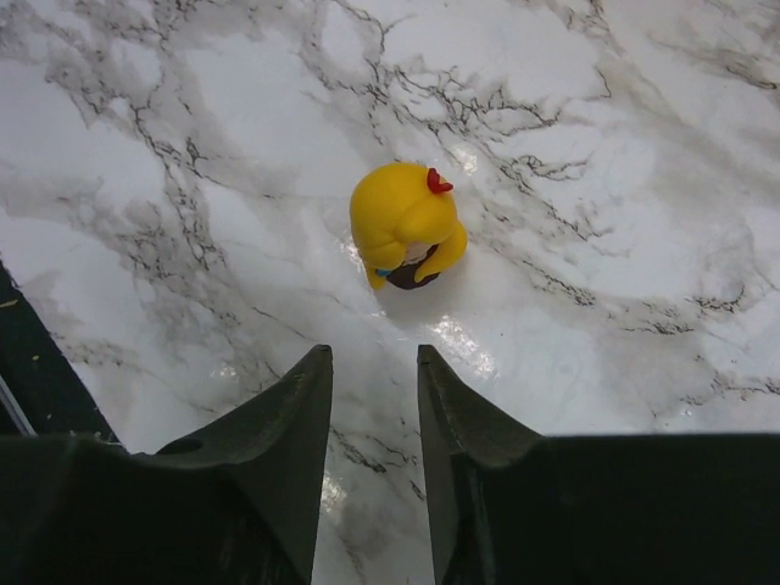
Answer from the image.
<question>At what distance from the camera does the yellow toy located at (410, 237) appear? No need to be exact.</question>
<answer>14 cm</answer>
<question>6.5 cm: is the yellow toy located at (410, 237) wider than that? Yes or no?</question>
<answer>no</answer>
